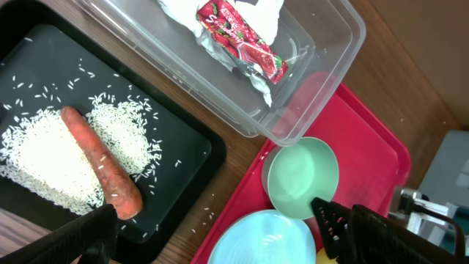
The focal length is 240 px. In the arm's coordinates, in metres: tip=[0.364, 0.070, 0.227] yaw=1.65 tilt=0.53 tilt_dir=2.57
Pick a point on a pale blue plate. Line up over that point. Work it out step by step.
Pale blue plate: pixel (267, 238)
Going straight down, the gripper lands at: (175, 149)
Error right in the image ≈ 0.142 m
Error up in the image ≈ -0.145 m
Image right, in the arm's axes = (cos(yaw), sin(yaw)) = (cos(1.65), sin(1.65)) = (-0.079, 0.997)
Image up, in the arm's axes = (-sin(yaw), cos(yaw)) = (-0.997, -0.079)
Move = error right × image right + error up × image up = 0.142 × (-0.079, 0.997) + (-0.145) × (-0.997, -0.079) = (0.133, 0.153) m
New position = tip + move = (0.364, 0.070) + (0.133, 0.153) = (0.497, 0.223) m
Distance to move = √(0.133² + 0.153²) = 0.203 m
Lined up before moving (within 0.02 m)? 0.203 ≥ 0.02, so no
